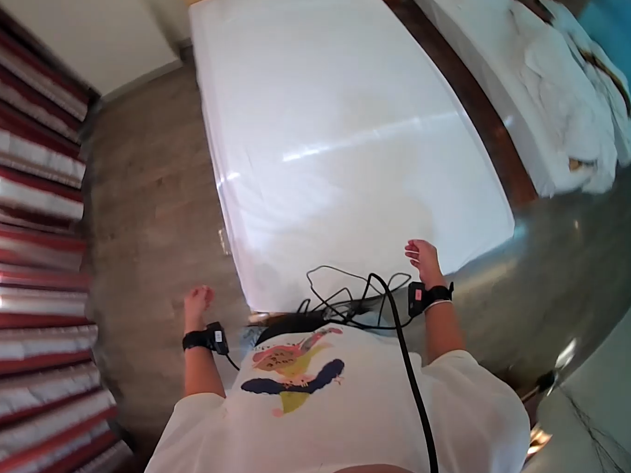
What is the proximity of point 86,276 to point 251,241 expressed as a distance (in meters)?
1.158

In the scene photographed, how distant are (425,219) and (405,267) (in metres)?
0.200

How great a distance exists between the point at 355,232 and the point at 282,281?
30.6 cm

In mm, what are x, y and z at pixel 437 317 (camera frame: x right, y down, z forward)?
(245, 157, 509)

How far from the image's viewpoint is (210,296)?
2.076 feet

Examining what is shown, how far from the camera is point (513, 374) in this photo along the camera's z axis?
3.999 ft

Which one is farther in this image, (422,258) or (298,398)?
(422,258)

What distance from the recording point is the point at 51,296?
0.893 meters

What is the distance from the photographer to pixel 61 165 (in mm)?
1081

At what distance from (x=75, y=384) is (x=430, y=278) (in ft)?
5.212

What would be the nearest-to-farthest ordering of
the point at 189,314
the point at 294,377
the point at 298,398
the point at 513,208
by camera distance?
the point at 298,398
the point at 294,377
the point at 189,314
the point at 513,208

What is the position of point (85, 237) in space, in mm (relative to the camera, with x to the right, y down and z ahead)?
(-1431, 2, 1354)

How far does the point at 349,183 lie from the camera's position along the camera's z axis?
3.403ft

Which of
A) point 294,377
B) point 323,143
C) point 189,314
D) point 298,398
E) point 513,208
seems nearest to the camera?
point 298,398

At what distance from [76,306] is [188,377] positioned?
3.992 ft

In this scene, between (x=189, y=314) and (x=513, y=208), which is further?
(x=513, y=208)

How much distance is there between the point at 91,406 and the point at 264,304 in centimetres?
114.1

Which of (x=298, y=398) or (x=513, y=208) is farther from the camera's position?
(x=513, y=208)

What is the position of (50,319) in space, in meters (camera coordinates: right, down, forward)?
(-1.197, 0.390, 0.835)

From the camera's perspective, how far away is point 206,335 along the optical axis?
1.733 ft

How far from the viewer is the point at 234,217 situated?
3.374 ft

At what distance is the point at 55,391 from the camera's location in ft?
2.503

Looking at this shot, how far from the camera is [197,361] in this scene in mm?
476
